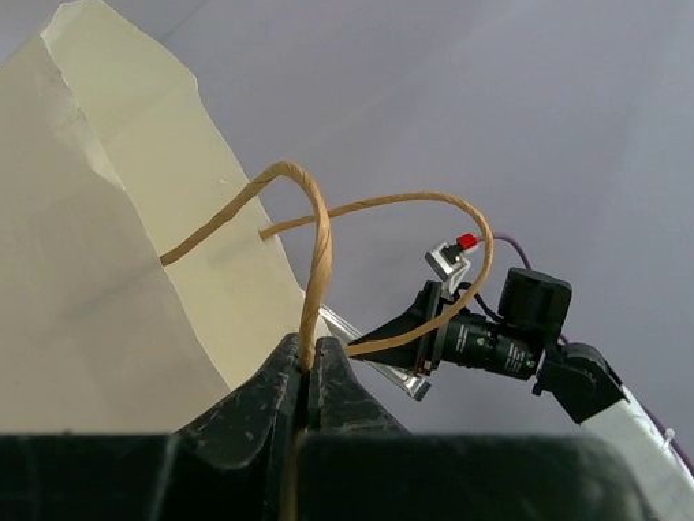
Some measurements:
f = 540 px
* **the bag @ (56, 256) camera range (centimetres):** 19.7
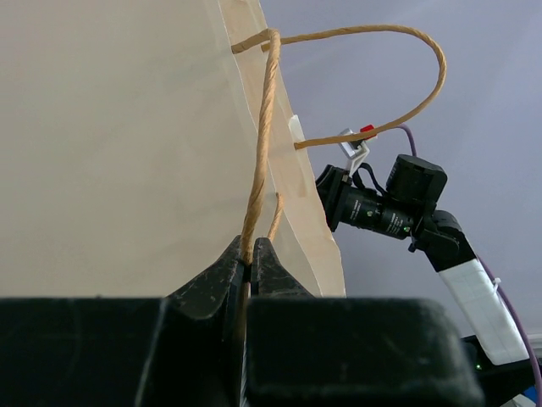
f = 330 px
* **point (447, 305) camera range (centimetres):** 85.8
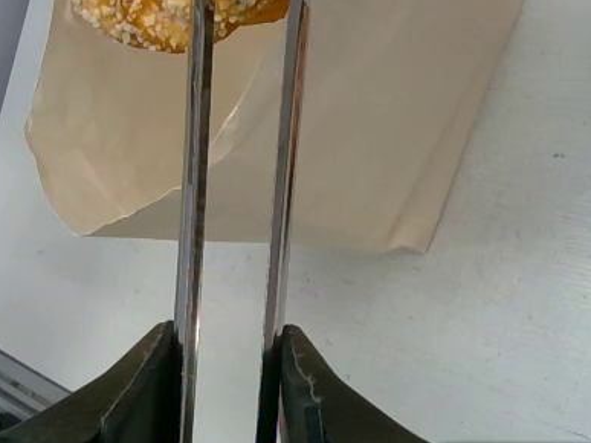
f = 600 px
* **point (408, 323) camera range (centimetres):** 47.8
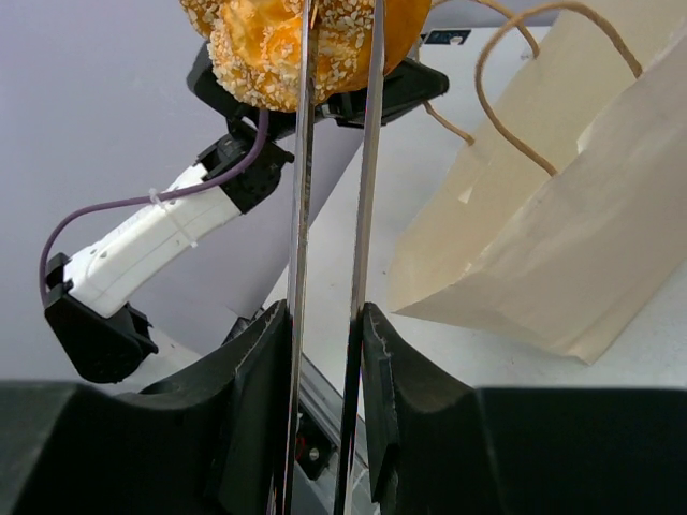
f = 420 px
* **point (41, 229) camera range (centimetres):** 66.1
